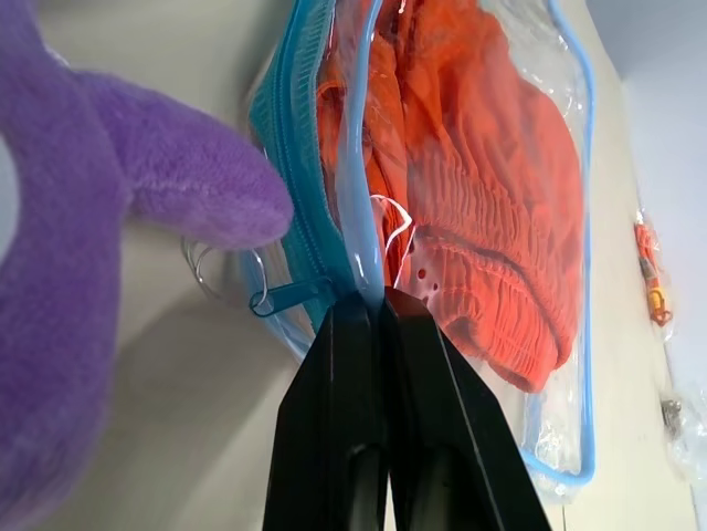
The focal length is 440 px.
1. Tell me the distance from the viewpoint to point [77, 39]. Use a full sentence.
From the viewpoint of this photo, point [77, 39] is 10.6 cm away.
2. Determine whether point [221, 375] is positioned farther from the camera than the orange cloth @ [475, 188].
No
3. please estimate depth for point [303, 132]
Use a full sentence.
Point [303, 132] sits 10.5 cm from the camera.
4. What's the distance to point [185, 86] from the camera position? Use a full sentence.
The z-distance from the camera to point [185, 86] is 12.7 cm.
5. What's the z-distance of point [453, 350] from the camera? Use a full sentence.
Point [453, 350] appears at a camera distance of 7.4 cm.
